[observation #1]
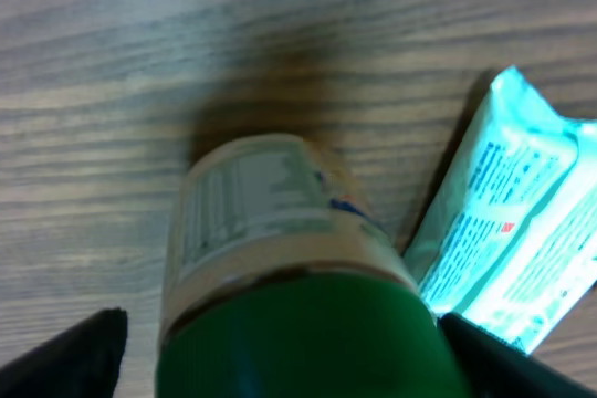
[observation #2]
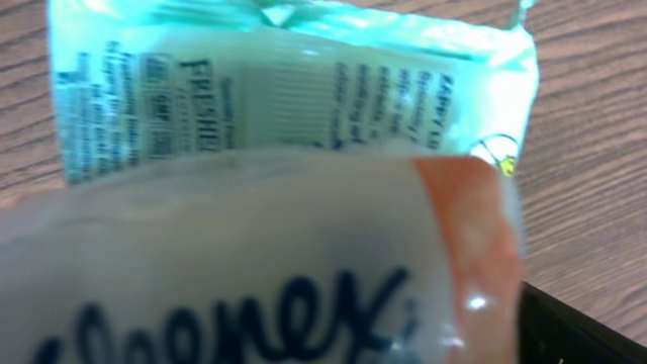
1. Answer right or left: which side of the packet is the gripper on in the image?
right
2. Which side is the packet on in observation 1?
right
